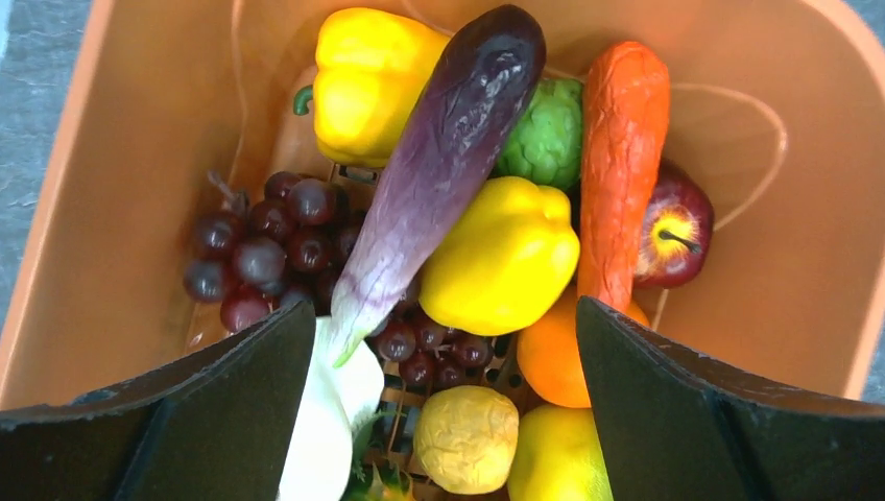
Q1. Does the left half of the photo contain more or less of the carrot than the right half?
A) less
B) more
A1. A

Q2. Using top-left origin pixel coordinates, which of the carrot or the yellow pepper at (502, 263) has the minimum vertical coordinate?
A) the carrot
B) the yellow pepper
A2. A

